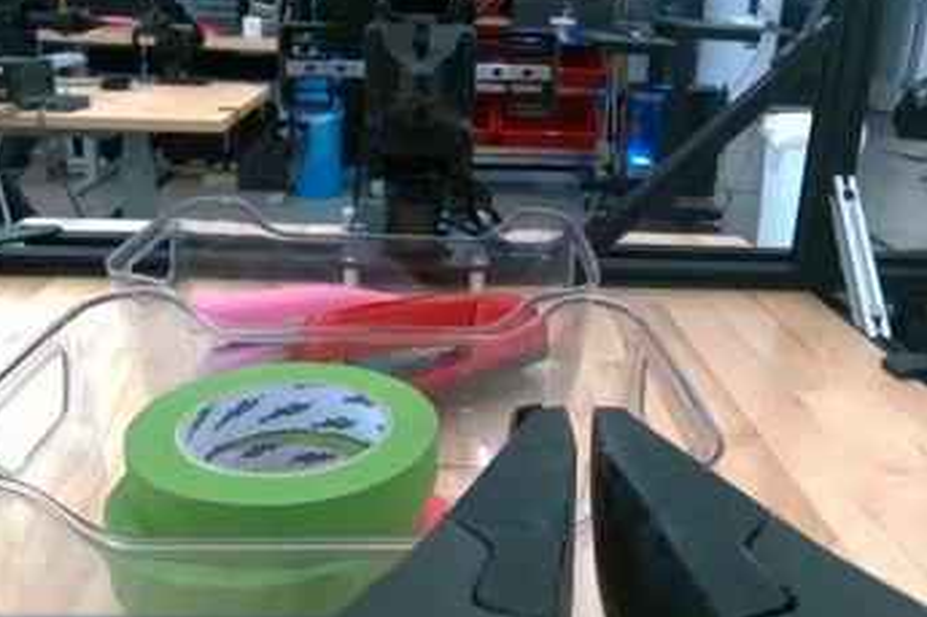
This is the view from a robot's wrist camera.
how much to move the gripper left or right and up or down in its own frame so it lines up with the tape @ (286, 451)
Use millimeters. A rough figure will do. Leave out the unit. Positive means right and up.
[-96, -115]

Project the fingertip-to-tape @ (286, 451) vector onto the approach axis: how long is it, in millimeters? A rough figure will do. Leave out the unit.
203

